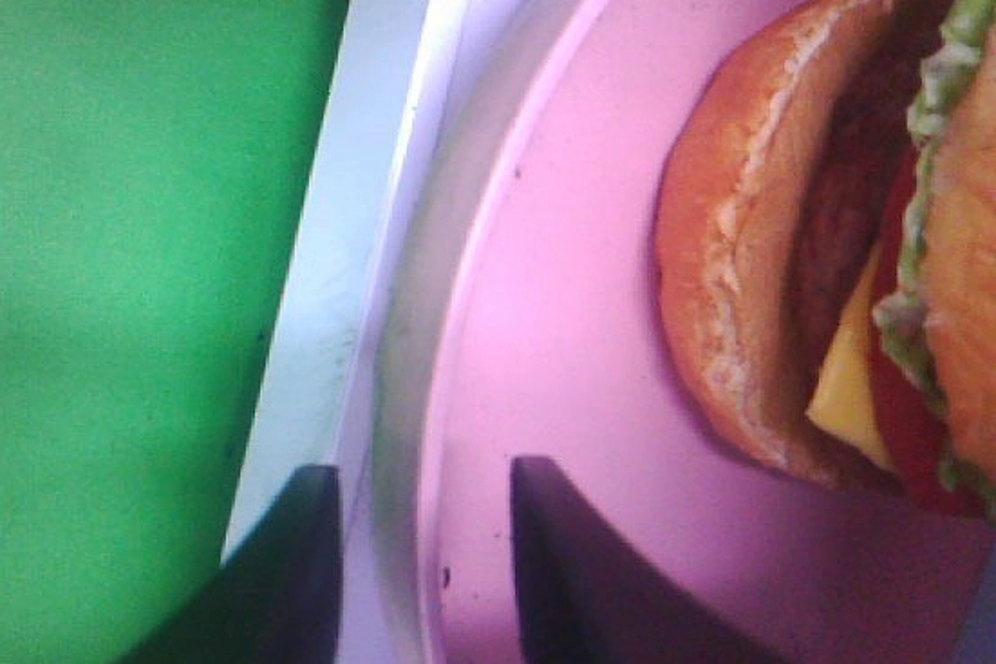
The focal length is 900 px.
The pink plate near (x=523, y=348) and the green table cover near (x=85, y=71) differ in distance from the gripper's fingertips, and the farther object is the green table cover.
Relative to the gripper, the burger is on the right.
